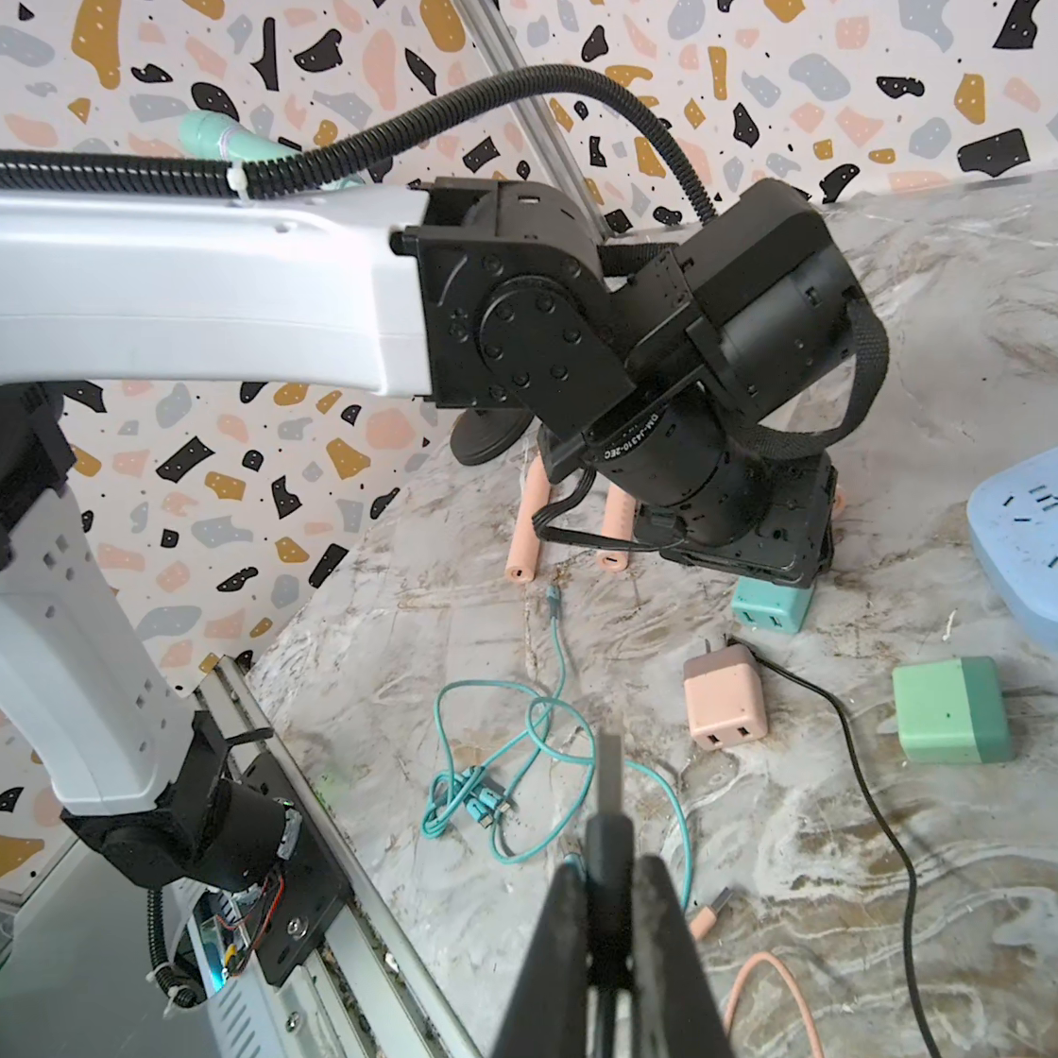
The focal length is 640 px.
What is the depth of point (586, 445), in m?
0.257
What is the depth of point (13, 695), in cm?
31.1
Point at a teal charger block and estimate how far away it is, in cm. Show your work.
Position in the image: (772, 607)
Endpoints: (732, 601), (807, 611)
Apparent size = √((807 - 732)² + (611 - 601)²) = 76 px
Physical size ≈ 4.4 cm
Distance from the camera = focal length · physical size / apparent size = 640 · 4.4 / 76 = 37.1 cm
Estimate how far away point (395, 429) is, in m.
0.819
